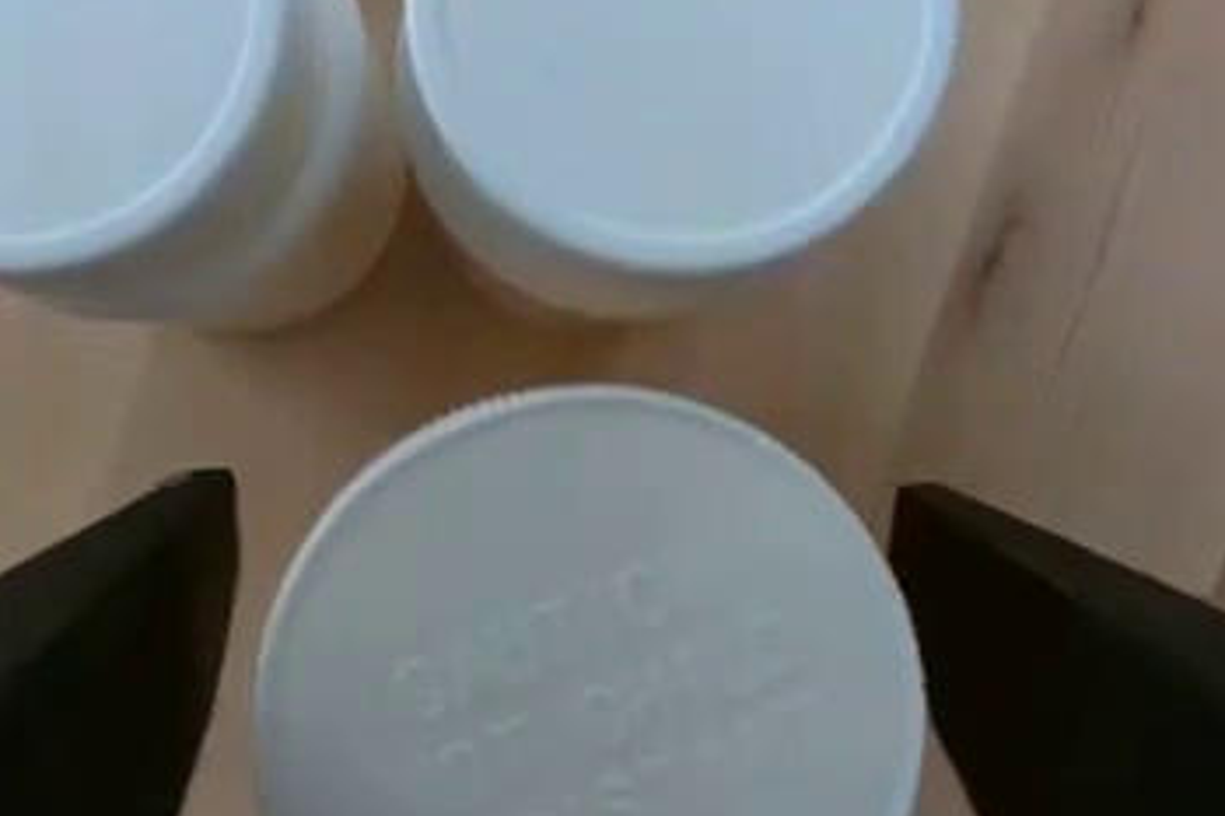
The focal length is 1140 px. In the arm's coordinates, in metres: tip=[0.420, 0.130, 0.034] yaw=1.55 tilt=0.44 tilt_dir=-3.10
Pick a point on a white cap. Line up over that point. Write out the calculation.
White cap: at (593, 677)
Spot straight below the gripper: (585, 540)
Gap right in the image ~ -0.001 m
Gap up in the image ~ -0.006 m
Image right, in the arm's axes = (cos(yaw), sin(yaw)) = (cos(1.55), sin(1.55)) = (0.021, 1.000)
Image up, in the arm's axes = (-sin(yaw), cos(yaw)) = (-1.000, 0.021)
Move = gap right * image right + gap up * image up = -0.001 * (0.021, 1.000) + (-0.006) * (-1.000, 0.021) = (0.006, -0.001) m
New position = tip + move = (0.420, 0.130) + (0.006, -0.001) = (0.426, 0.129) m
Distance to move = sqrt(0.006**2 + (-0.001)**2) = 0.006 m
Already lined up (within 0.02 m)? 0.006 < 0.02, so yes
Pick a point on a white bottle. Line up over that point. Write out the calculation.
White bottle: at (71, 103)
Spot straight below the gripper: (585, 540)
Gap right in the image ~ -0.034 m
Gap up in the image ~ 0.030 m
Image right, in the arm's axes = (cos(yaw), sin(yaw)) = (cos(1.55), sin(1.55)) = (0.021, 1.000)
Image up, in the arm's axes = (-sin(yaw), cos(yaw)) = (-1.000, 0.021)
Move = gap right * image right + gap up * image up = -0.034 * (0.021, 1.000) + 0.030 * (-1.000, 0.021) = (-0.031, -0.033) m
New position = tip + move = (0.420, 0.130) + (-0.031, -0.033) = (0.389, 0.097) m
Distance to move = sqrt((-0.031)**2 + (-0.033)**2) = 0.045 m
Already lined up (within 0.02 m)? 0.045 >= 0.02, so no
